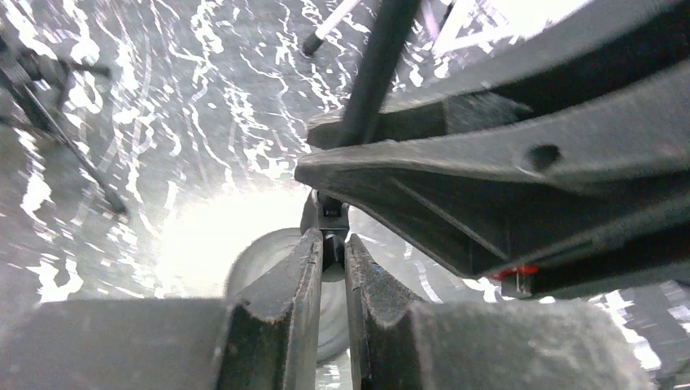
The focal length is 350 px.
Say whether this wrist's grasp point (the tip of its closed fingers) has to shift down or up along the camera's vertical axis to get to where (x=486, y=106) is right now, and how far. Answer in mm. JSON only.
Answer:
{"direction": "up", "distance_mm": 46}

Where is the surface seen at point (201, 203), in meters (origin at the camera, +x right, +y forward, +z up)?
(-0.120, 0.307, -0.004)

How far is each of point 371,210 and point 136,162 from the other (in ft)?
0.882

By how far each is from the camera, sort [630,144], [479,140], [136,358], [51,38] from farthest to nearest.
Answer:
[51,38] → [479,140] → [630,144] → [136,358]

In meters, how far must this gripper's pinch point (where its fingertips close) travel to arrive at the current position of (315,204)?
0.020

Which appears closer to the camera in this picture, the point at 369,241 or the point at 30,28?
the point at 369,241

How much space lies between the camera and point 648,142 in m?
0.068

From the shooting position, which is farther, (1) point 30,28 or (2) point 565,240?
(1) point 30,28

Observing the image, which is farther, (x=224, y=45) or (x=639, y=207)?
(x=224, y=45)

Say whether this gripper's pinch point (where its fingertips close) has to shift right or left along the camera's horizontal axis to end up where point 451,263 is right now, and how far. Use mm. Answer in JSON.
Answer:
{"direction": "right", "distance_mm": 45}

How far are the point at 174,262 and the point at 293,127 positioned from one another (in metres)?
0.182

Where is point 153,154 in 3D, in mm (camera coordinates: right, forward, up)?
(-171, 322, 40)

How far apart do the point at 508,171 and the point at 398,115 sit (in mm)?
44

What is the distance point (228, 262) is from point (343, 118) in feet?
0.692

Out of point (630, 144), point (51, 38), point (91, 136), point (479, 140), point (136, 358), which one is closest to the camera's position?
point (136, 358)

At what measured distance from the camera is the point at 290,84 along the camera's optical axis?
41.3cm

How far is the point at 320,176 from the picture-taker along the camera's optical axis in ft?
0.410

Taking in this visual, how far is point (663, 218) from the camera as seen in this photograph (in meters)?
0.083

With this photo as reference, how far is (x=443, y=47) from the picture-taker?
46.2 centimetres

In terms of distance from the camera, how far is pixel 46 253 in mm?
258

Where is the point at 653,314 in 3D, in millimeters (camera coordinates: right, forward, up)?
(320, 353, -118)

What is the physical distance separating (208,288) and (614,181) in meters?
0.262

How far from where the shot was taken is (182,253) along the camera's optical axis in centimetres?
28.1

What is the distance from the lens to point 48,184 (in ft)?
0.936

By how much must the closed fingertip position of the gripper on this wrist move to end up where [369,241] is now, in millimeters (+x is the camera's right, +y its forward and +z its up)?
(30, 174, -22)

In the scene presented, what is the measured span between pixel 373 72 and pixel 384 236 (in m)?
0.251

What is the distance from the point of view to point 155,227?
11.28 inches
